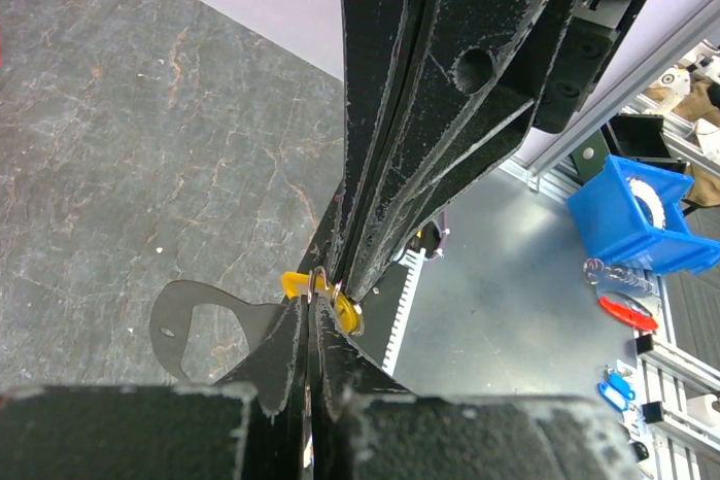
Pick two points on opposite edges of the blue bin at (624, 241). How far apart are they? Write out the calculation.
Physical span ≈ 17.7 cm
Opposite edges: (638, 267), (665, 171)
Apparent span = √((665 - 638)² + (267 - 171)²) = 100 px
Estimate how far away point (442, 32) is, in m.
0.090
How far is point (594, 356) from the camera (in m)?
0.651
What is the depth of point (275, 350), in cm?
9.6
